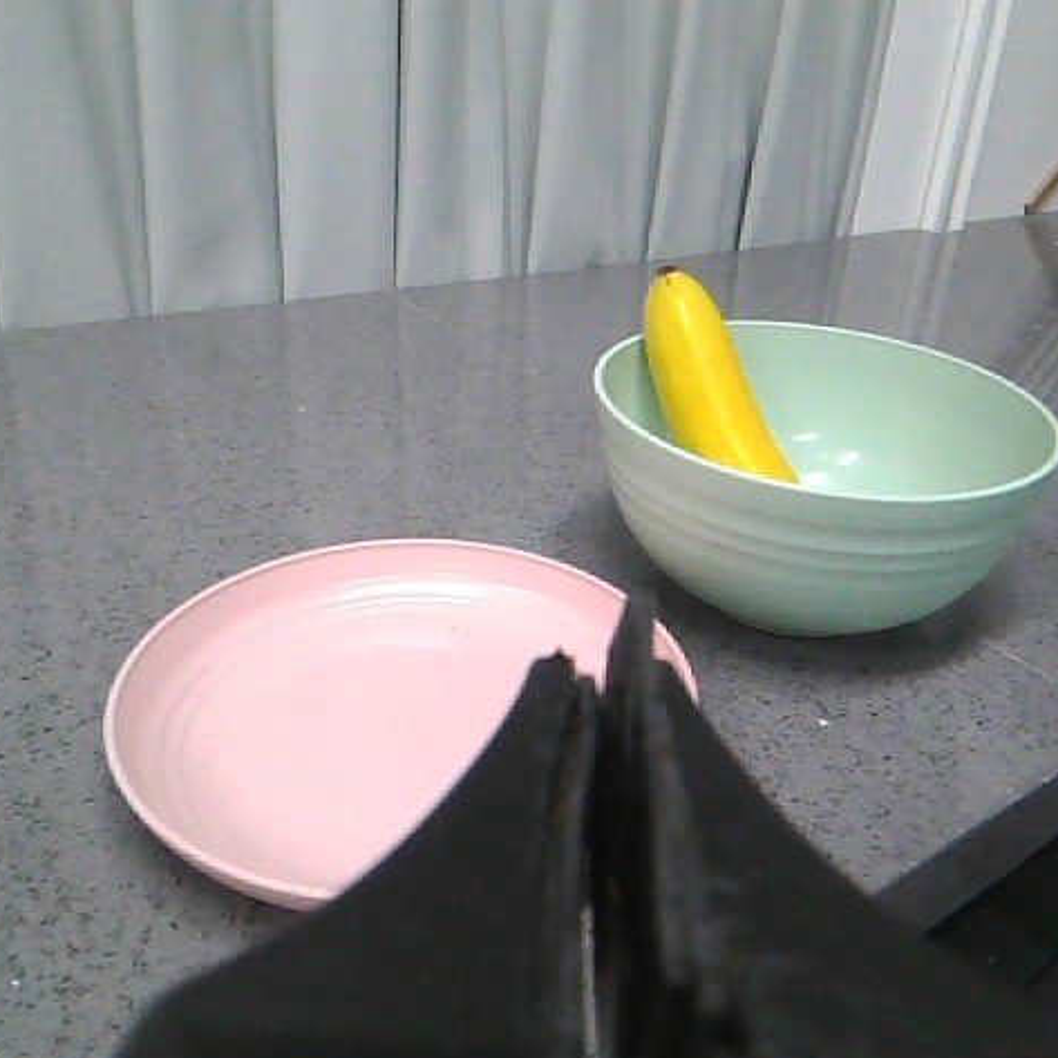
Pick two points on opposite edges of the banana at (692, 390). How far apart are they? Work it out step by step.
Actual size: about 4.0 cm
Edges: (662, 405), (742, 368)
Size in pixels = sqrt((742 - 662)^2 + (405 - 368)^2) = 88 px
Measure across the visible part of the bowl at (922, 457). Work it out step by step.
Actual size: about 16.5 cm
Edges: (606, 469), (1037, 492)
Size in pixels = sqrt((1037 - 606)^2 + (492 - 469)^2) = 432 px
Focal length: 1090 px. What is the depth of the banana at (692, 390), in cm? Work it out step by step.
Distance from the camera = focal length * actual size / size in pixels = 1090 * 4.0 / 88 = 49.5 cm
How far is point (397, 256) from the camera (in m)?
0.881
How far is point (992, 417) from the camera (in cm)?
50.2
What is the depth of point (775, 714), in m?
0.420
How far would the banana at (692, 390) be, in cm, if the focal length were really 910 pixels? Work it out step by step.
Distance from the camera = focal length * actual size / size in pixels = 910 * 4.0 / 88 = 41.4 cm
